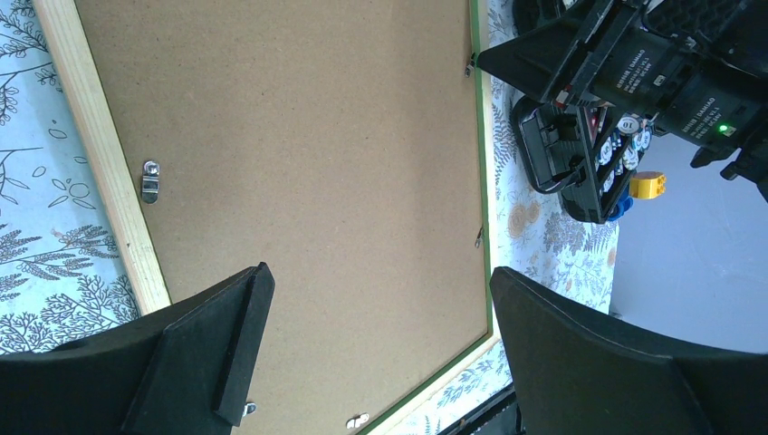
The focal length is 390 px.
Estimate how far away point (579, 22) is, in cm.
29.5
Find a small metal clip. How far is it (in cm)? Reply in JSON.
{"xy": [150, 180], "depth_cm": 21.4}
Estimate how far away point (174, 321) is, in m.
0.09
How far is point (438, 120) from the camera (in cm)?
35.3
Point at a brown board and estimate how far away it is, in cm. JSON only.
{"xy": [294, 103], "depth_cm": 26.2}
